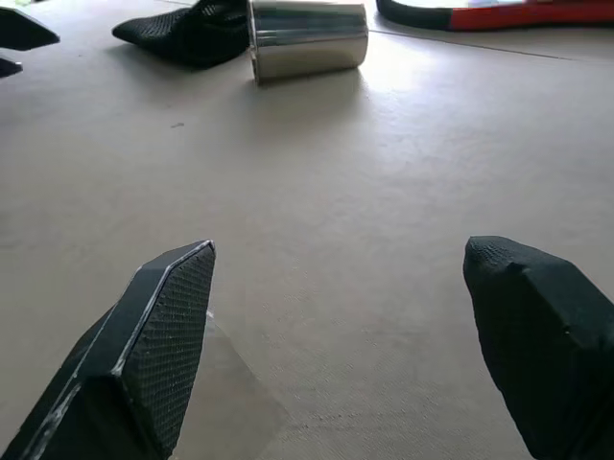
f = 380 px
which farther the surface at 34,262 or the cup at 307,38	The cup at 307,38.
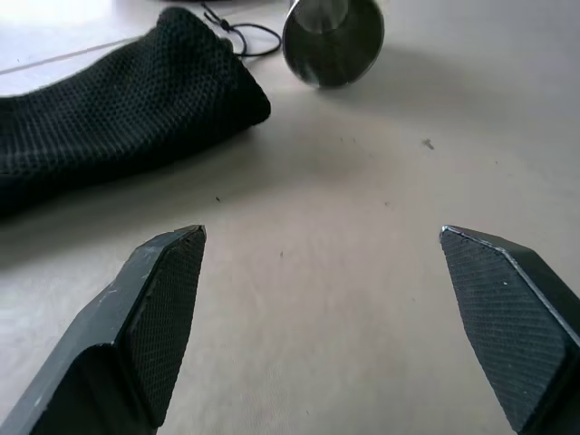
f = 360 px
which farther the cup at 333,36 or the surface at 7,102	The cup at 333,36.
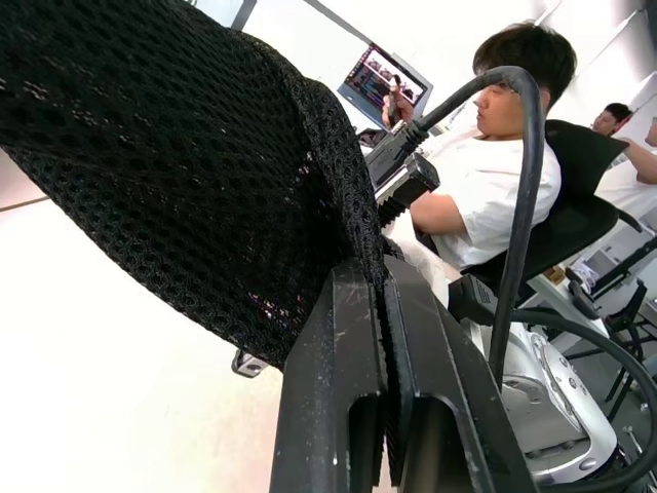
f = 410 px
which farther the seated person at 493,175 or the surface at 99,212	The seated person at 493,175.
